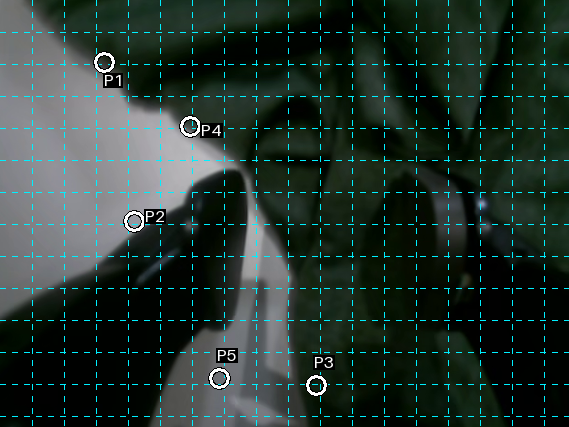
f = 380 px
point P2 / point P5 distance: 0.060 m
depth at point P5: 0.128 m
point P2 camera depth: 0.136 m
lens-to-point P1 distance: 0.140 m
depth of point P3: 0.118 m
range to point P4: 0.134 m
